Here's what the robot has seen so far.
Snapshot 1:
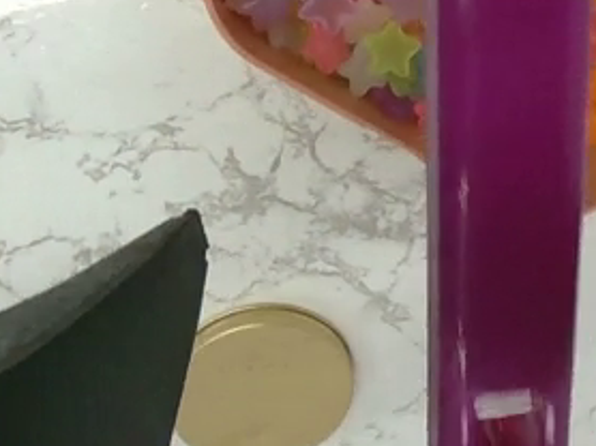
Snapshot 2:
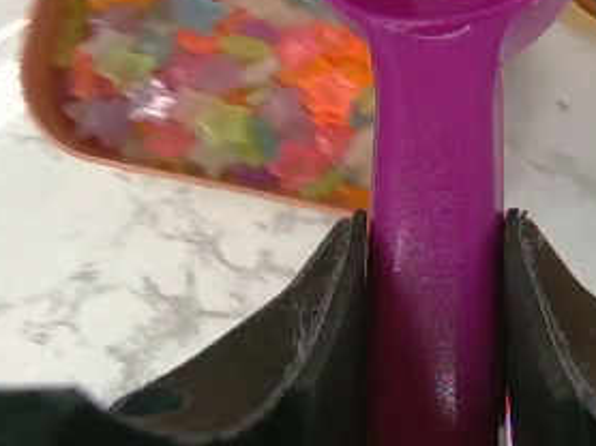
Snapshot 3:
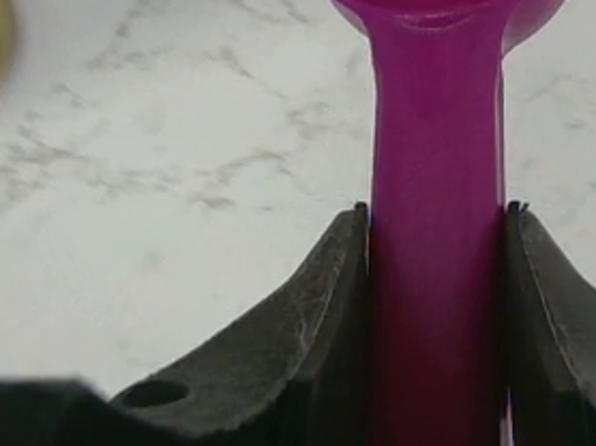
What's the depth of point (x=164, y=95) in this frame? 0.363 m
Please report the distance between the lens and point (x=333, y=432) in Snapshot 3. 0.091 m
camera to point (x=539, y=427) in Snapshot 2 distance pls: 0.084 m
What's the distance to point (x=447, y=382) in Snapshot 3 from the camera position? 0.121 m
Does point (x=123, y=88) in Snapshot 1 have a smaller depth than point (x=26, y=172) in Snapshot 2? Yep
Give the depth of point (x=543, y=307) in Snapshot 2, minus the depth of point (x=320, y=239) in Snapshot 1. -0.276 m
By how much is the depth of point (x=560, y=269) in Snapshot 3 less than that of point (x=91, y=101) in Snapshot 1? 0.222 m
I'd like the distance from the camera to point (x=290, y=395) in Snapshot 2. 0.078 m
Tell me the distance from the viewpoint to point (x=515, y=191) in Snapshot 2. 0.373 m
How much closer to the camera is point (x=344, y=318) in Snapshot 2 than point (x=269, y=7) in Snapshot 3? 0.249 m
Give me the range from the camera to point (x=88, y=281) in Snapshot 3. 0.401 m
